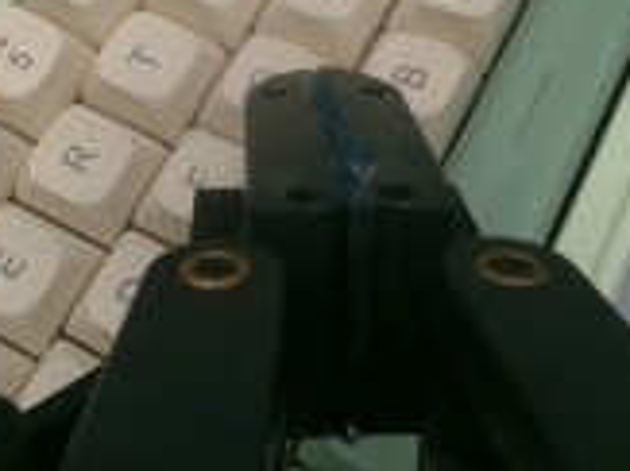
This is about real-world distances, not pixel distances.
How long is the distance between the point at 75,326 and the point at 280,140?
43mm

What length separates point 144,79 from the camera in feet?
0.41

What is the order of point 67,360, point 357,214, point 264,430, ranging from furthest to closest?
1. point 67,360
2. point 357,214
3. point 264,430

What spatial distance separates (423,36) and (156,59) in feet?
0.13

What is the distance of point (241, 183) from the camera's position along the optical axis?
4.60 inches

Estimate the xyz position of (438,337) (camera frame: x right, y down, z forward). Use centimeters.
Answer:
(1.2, 1.0, 8.2)

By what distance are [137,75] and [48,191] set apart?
2.2 cm

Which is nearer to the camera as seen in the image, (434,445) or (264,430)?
(264,430)

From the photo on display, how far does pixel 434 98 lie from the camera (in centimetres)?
12.3

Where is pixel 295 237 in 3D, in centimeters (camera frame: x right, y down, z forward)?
(-0.2, 0.0, 8.4)

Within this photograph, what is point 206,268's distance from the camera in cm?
8.0

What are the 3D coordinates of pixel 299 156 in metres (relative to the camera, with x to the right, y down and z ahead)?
(-0.002, -0.009, 0.092)

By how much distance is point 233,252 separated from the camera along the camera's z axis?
80 millimetres

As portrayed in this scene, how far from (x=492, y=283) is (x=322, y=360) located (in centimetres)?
2.1

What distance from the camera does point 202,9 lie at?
0.13 metres

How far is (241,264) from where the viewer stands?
0.08 metres

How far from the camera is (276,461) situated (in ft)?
0.22

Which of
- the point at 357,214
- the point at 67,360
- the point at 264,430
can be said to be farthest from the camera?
the point at 67,360

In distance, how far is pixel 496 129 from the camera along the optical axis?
0.12 metres

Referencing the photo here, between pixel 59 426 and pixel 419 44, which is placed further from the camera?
pixel 419 44

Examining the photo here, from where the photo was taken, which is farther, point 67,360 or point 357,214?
point 67,360

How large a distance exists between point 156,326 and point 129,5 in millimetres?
80

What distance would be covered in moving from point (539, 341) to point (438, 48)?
67 millimetres
